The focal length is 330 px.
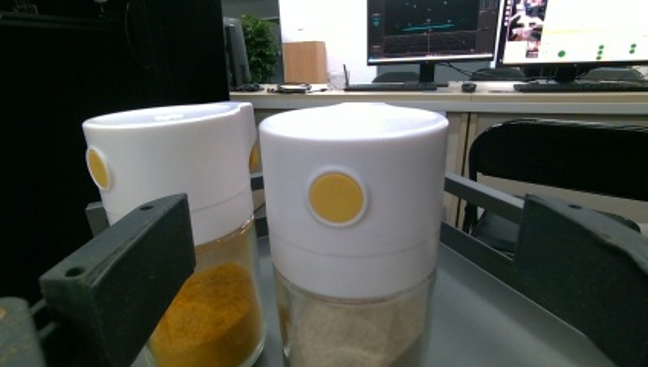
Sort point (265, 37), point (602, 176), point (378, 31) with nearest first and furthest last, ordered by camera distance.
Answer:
point (602, 176)
point (378, 31)
point (265, 37)

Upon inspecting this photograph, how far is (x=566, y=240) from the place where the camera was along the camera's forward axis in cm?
7.8

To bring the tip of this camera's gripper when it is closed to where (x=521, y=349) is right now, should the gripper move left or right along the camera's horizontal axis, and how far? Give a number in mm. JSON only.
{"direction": "right", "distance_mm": 109}

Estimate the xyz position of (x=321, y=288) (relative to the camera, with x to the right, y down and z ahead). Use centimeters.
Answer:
(-0.1, 3.5, 11.1)

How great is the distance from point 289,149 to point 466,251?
0.23 meters

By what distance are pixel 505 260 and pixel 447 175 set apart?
85 millimetres

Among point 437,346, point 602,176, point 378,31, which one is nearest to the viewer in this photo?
point 437,346

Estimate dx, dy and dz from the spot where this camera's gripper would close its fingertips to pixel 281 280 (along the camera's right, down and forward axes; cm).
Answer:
(-2.4, 3.0, 1.1)

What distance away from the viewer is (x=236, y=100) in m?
1.64

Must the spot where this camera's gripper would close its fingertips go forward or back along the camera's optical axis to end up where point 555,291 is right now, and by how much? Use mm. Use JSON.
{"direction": "back", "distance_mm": 30}

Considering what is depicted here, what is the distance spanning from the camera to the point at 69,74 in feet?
3.98

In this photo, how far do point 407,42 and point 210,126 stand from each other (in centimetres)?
176.5

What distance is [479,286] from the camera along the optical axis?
24.8 centimetres

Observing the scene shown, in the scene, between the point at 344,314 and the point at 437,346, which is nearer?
the point at 344,314

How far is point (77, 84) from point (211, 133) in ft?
4.76

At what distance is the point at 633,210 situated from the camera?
765 mm

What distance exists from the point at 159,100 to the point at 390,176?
4.779ft

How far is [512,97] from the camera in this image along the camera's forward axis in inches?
52.18

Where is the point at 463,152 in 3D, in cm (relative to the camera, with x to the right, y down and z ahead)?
(60.1, -13.4, 142.2)

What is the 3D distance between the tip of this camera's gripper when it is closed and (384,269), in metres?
0.02

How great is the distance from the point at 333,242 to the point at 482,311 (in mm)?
175

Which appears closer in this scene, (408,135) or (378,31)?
(408,135)

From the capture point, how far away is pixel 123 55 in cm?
138.2

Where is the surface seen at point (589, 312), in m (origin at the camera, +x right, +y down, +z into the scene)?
(0.059, 0.029, 0.073)

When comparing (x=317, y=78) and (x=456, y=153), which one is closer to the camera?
(x=456, y=153)

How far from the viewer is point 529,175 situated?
80.4cm

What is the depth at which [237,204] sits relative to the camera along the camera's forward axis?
0.16 m
